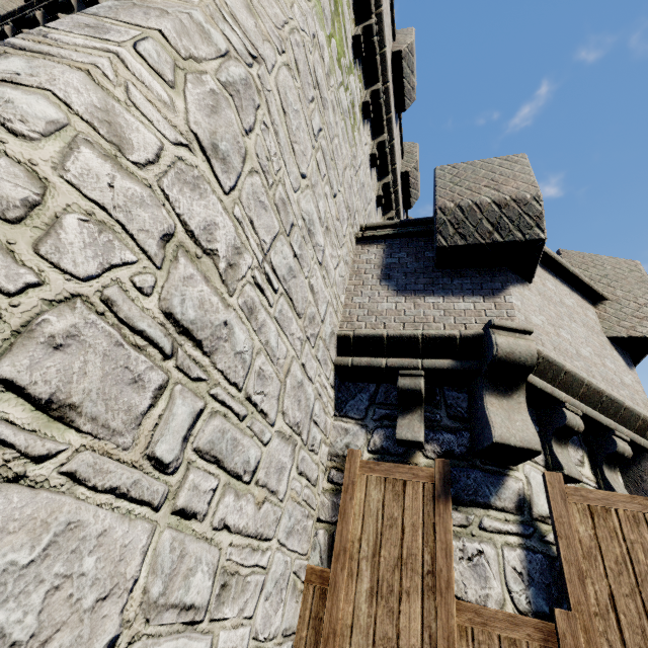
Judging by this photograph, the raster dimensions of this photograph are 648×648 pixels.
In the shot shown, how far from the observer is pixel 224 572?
6.72 feet

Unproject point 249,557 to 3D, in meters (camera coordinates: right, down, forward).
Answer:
(-0.54, 1.68, 2.33)

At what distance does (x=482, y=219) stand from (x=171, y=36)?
13.3ft

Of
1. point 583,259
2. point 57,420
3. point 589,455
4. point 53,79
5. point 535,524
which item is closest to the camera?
point 57,420

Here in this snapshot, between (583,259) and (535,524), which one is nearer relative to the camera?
(535,524)

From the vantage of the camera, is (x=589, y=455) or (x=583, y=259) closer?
(x=589, y=455)

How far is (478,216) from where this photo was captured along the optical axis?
14.9 feet

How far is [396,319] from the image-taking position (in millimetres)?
4508

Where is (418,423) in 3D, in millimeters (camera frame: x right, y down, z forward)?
(1132, 1193, 3875)

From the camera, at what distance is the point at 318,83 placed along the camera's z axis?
3865mm

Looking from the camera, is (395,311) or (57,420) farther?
(395,311)

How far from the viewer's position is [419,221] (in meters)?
5.65

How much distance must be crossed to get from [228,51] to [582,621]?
5167mm

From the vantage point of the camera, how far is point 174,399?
1.67m

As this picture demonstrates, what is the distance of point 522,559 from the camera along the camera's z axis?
10.3 ft

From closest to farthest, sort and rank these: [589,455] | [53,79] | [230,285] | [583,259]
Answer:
[53,79] < [230,285] < [589,455] < [583,259]

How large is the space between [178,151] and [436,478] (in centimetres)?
376

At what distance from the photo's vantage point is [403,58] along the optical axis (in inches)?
310

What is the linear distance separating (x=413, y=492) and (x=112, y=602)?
9.79 feet

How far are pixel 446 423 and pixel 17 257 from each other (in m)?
4.06

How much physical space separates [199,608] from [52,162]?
2324 mm

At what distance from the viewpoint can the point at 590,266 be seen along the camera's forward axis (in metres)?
6.31

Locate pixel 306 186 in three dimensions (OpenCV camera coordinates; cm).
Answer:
(-19, -146, 346)
